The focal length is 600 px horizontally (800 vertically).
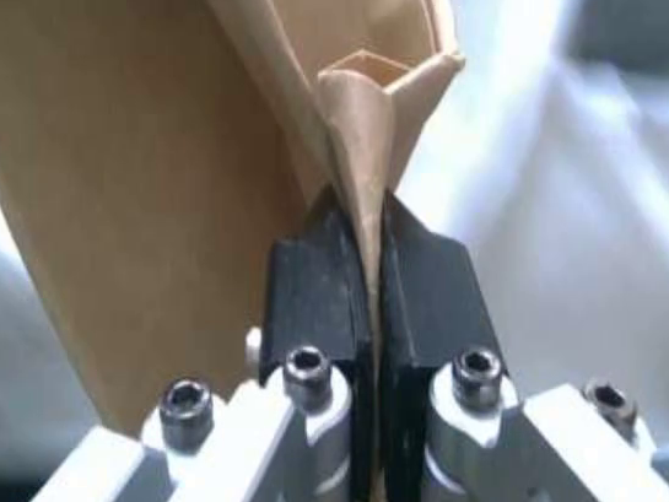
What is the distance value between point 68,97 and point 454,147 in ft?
0.656

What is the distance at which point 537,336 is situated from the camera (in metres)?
0.377

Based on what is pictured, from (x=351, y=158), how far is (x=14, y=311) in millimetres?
269

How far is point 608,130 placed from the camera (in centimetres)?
36.9

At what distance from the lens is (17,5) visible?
146mm

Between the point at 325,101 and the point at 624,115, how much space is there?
30.7 centimetres

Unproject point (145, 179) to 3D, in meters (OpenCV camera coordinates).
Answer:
(-0.051, -0.015, 0.158)

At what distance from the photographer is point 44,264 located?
151 millimetres

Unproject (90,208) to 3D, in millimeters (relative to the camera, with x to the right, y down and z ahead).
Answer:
(-65, -9, 154)

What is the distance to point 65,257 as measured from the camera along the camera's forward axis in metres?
0.152

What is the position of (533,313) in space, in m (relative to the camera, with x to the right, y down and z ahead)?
(0.122, 0.029, 0.374)

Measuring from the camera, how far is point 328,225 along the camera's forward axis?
4.89 inches

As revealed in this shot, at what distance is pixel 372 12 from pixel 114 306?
8.9cm

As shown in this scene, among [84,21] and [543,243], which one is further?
[543,243]

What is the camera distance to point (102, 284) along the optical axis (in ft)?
0.512

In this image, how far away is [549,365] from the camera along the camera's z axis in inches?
15.07

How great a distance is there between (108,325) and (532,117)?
215 mm

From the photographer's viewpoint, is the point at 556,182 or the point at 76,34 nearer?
the point at 76,34

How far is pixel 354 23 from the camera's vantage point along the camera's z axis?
0.492 ft

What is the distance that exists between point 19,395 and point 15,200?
222 millimetres
